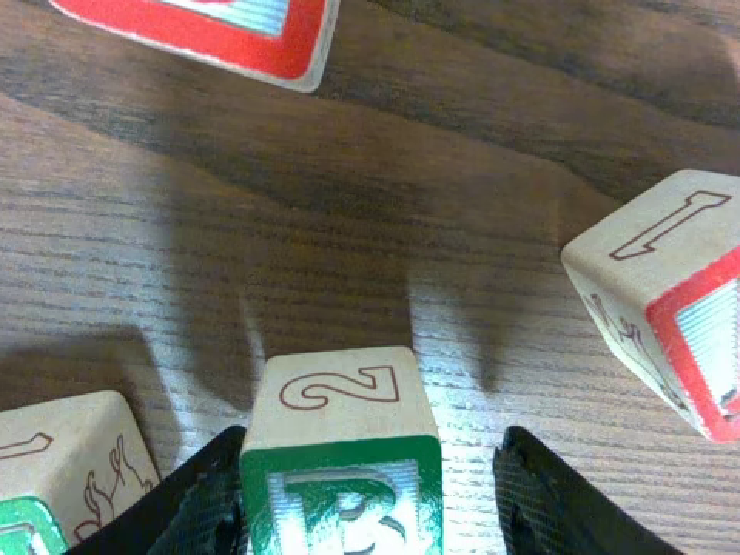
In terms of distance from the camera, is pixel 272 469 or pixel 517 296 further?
pixel 517 296

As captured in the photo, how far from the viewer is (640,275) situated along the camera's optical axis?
7.5cm

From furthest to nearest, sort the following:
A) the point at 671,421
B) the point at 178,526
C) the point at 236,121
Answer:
the point at 671,421 > the point at 236,121 > the point at 178,526

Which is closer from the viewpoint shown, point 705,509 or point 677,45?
point 677,45

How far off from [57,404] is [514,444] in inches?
3.48

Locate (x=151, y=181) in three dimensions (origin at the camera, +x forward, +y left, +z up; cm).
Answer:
(8.9, 3.9, 1.7)

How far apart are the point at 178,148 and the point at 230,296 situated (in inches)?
1.13

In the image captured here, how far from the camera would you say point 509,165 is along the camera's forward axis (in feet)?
0.303

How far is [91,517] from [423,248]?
7.3 centimetres

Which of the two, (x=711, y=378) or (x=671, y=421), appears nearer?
(x=711, y=378)

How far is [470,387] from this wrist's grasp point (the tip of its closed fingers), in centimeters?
2.7

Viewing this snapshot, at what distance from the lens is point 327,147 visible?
89 mm

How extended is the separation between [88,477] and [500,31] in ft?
0.339

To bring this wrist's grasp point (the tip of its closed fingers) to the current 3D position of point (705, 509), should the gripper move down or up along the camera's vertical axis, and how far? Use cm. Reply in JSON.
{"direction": "down", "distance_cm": 2.3}

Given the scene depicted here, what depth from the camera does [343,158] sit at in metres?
0.090

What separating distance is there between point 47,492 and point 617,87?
116mm

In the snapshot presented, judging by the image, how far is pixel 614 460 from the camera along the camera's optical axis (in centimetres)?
11.5

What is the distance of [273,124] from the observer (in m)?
0.087

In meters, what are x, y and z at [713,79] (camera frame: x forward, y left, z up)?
(0.090, -0.062, 0.036)

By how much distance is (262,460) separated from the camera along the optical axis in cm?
7.3

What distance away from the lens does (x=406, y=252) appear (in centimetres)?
9.6

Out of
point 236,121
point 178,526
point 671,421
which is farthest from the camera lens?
point 671,421

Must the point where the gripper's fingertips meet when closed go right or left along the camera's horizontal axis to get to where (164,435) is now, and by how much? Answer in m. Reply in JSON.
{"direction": "left", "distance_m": 0.043}

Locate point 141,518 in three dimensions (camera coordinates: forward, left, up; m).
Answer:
(0.062, 0.029, -0.030)

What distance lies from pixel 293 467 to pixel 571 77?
8.0cm

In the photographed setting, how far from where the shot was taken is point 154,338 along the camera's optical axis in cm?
9.8

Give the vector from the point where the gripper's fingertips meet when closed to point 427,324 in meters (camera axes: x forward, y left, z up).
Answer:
(0.006, -0.013, 0.024)
